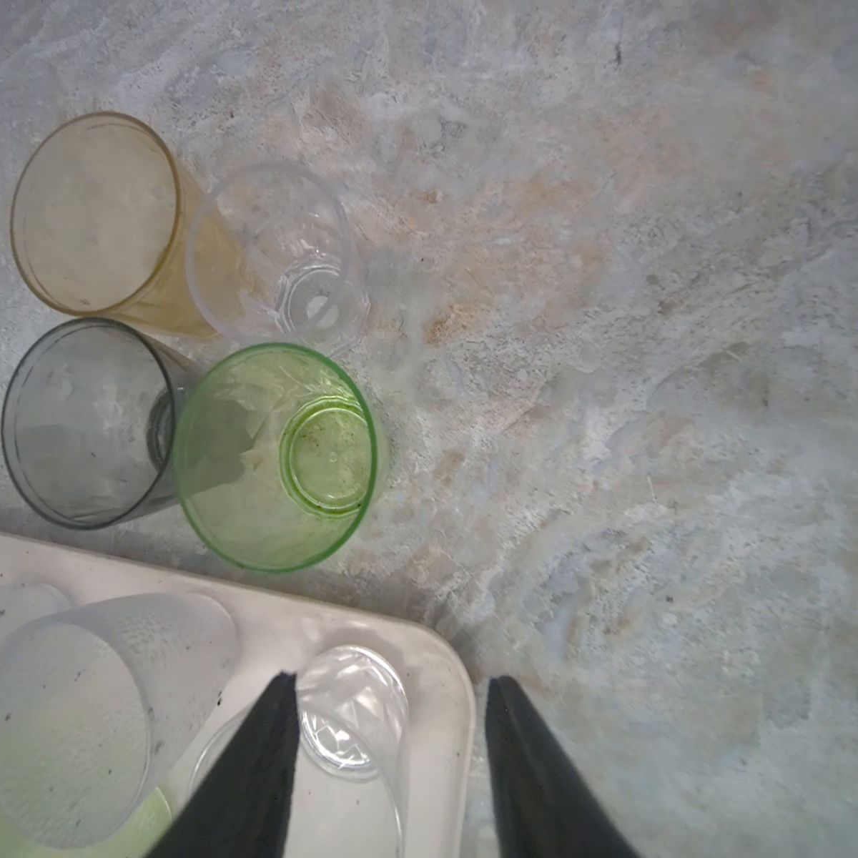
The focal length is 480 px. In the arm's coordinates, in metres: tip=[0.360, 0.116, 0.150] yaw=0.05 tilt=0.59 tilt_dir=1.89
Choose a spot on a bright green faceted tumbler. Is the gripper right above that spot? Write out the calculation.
Bright green faceted tumbler: at (279, 460)
Going straight down, the gripper lands at: (439, 572)
Offset right in the picture ≈ -0.082 m
Offset up in the picture ≈ 0.050 m
Picture right, in the arm's axes = (cos(yaw), sin(yaw)) = (cos(0.05), sin(0.05)) = (0.999, 0.050)
Picture up, in the arm's axes = (-sin(yaw), cos(yaw)) = (-0.050, 0.999)
Move = offset right × picture right + offset up × picture up = -0.082 × (0.999, 0.050) + 0.050 × (-0.050, 0.999) = (-0.084, 0.046) m
Target = tip + move = (0.360, 0.116) + (-0.084, 0.046) = (0.276, 0.162) m
Distance to move = √((-0.084)² + 0.046²) = 0.096 m
Lined up (within 0.02 m)? 0.096 ≥ 0.02, so no
